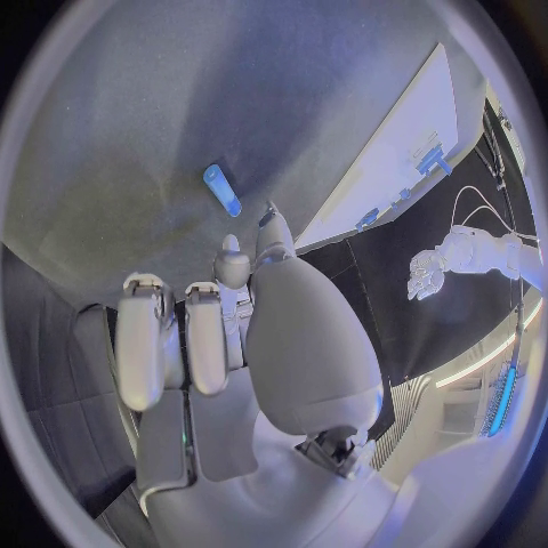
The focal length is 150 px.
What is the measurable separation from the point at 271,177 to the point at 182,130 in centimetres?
9.2

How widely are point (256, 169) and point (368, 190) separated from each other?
23.6cm

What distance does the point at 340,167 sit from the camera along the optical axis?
168mm

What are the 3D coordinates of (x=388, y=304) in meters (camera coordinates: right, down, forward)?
(0.846, 0.173, 0.880)

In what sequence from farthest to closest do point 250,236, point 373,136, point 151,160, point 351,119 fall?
point 250,236 → point 373,136 → point 351,119 → point 151,160

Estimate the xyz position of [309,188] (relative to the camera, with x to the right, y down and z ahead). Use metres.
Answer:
(0.055, -0.090, 0.188)

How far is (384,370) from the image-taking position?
35.56 inches

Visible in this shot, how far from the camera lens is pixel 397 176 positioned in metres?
0.226

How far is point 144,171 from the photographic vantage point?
77mm

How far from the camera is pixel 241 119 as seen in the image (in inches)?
3.27

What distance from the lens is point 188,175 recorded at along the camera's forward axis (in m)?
0.101

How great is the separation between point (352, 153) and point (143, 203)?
0.225 metres

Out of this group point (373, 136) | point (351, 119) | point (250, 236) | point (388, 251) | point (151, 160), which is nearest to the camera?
point (151, 160)

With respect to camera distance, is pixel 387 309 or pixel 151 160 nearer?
pixel 151 160

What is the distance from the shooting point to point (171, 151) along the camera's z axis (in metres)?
0.078

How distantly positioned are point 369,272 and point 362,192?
0.923 meters

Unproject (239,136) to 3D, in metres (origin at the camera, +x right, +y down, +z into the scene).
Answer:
(-0.021, -0.080, 0.094)

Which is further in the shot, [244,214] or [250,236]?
[250,236]

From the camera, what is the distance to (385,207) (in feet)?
1.227

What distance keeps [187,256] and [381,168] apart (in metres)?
0.316

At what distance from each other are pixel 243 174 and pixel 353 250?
1.138 m

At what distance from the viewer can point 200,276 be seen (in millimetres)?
257

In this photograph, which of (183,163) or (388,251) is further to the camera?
(388,251)
